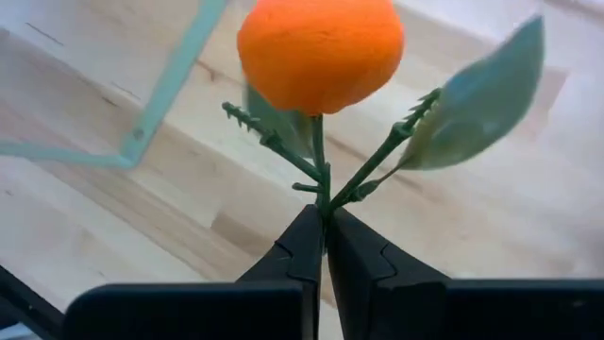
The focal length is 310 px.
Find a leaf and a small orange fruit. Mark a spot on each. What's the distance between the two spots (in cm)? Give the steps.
Leaf: pixel (293, 130), depth ≈ 10.0 cm
Small orange fruit: pixel (319, 46), depth ≈ 6.6 cm
Gap in the image plane ≈ 1.5 cm
Depth gap = 10.0 - 6.6 = 3.4 cm
Distance = √(gap in the image plane² + depth gap²) = √(1.5² + 3.4²) = 3.7 cm
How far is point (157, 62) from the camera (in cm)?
20.6
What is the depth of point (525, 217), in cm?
16.2
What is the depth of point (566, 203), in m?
0.16
